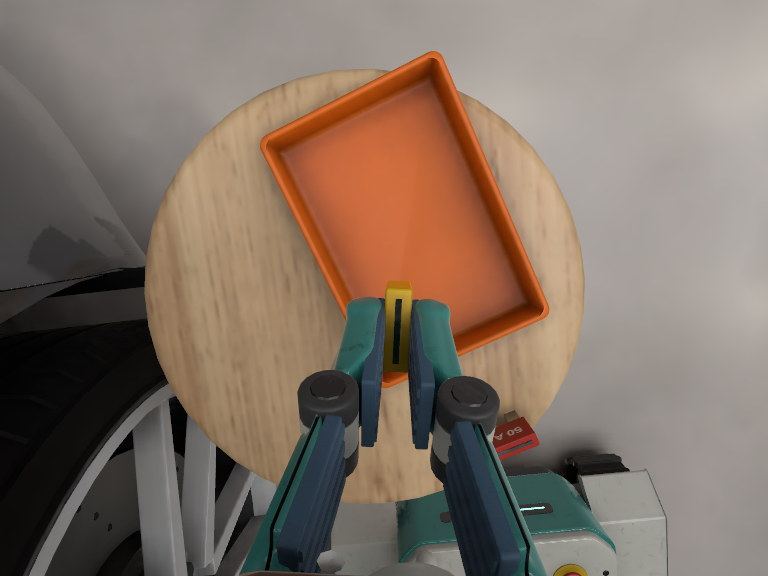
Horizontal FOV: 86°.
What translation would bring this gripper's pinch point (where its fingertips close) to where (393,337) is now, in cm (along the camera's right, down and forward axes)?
(-0.1, -0.4, 0.2)

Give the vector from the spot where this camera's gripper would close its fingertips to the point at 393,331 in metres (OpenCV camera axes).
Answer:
(-0.001, -0.006, 0.002)

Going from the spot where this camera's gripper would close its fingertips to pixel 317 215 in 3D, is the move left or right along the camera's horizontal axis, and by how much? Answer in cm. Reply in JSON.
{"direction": "left", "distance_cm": 4.6}

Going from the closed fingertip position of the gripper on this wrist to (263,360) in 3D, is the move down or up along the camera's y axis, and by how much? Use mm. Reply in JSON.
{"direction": "down", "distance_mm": 28}

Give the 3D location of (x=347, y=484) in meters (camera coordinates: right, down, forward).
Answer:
(-0.025, 0.137, 0.285)

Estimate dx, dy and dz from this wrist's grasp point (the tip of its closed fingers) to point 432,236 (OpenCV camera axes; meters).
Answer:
(0.026, -0.053, 0.121)

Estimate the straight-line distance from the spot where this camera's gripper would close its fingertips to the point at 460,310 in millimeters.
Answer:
136

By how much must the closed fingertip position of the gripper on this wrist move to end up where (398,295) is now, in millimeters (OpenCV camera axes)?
(1, -18, 0)

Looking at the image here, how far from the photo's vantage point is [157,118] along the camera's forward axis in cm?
68.5

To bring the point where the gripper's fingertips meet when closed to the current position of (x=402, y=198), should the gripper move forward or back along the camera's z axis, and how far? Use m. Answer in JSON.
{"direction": "forward", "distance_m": 0.118}

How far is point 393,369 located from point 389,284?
0.029 meters

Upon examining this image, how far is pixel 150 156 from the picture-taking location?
69.4cm

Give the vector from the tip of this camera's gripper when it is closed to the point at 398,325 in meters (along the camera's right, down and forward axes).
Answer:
(0.001, -0.008, 0.001)

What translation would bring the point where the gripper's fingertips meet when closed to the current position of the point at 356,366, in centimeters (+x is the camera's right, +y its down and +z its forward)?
(-1.1, 0.0, -2.6)

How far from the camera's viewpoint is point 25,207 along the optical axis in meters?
0.316

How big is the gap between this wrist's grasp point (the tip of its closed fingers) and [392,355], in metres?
0.004

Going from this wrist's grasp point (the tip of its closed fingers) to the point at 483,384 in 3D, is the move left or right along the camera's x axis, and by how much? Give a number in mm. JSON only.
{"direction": "right", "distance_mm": 21}

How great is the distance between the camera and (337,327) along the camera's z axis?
272 mm
